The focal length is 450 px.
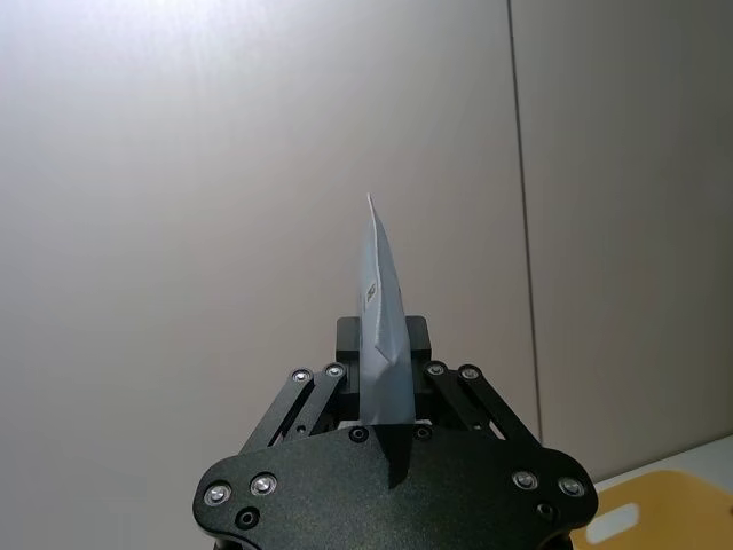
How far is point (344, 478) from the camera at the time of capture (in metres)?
0.11

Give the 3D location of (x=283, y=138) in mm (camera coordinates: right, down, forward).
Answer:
(-85, -145, 469)

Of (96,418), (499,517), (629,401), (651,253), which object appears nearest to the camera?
(499,517)

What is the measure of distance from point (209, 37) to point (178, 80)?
0.05m

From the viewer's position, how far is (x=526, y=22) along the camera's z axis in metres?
0.52

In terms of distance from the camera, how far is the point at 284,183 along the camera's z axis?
0.48 meters

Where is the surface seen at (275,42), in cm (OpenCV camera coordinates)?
(-9.0, -23.5, 45.0)

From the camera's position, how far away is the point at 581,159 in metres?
0.57

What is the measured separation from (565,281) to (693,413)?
363 millimetres

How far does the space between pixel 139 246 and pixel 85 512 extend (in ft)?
0.92

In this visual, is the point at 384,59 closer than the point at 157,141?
No

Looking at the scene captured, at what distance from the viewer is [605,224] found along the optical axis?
0.60m

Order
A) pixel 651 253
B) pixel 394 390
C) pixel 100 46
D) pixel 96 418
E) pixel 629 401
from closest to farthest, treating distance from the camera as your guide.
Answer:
pixel 394 390, pixel 100 46, pixel 96 418, pixel 651 253, pixel 629 401

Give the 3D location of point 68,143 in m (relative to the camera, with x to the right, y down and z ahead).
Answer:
(-0.280, -0.125, 0.420)

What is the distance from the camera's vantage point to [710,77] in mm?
605

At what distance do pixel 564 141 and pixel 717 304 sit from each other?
38.7 cm

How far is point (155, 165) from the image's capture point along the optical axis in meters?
0.44

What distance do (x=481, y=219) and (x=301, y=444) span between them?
0.47 meters

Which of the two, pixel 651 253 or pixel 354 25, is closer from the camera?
pixel 354 25

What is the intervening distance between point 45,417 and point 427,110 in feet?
1.67

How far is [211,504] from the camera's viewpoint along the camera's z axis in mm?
101

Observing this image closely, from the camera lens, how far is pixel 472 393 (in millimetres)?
144

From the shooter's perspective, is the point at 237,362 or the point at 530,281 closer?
the point at 237,362
